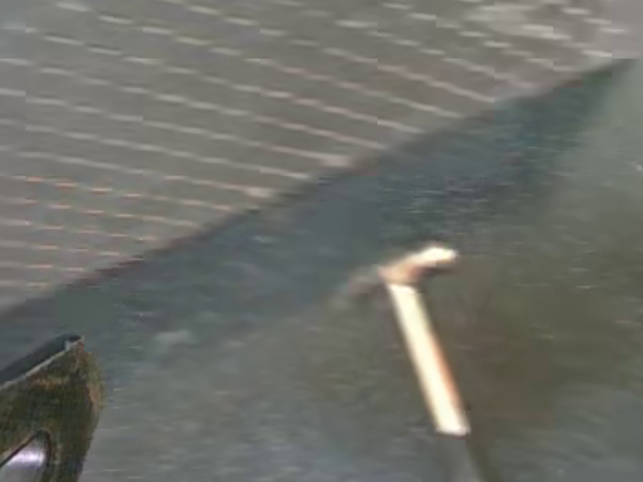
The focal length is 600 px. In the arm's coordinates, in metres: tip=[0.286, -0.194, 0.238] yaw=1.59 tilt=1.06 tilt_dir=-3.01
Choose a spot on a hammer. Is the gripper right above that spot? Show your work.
Hammer: at (422, 334)
Going straight down, the gripper lands at: (464, 466)
Gap right in the picture ≈ -0.020 m
Gap up in the picture ≈ 0.065 m
Picture right, in the arm's axes = (cos(yaw), sin(yaw)) = (cos(1.59), sin(1.59)) = (-0.019, 1.000)
Picture up, in the arm's axes = (-sin(yaw), cos(yaw)) = (-1.000, -0.019)
Move = gap right × picture right + gap up × picture up = -0.020 × (-0.019, 1.000) + 0.065 × (-1.000, -0.019) = (-0.065, -0.021) m
Goal = tip + move = (0.286, -0.194) + (-0.065, -0.021) = (0.221, -0.215) m
Length of the move = √((-0.065)² + (-0.021)²) = 0.068 m
Lined up (within 0.02 m)? 0.068 ≥ 0.02, so no
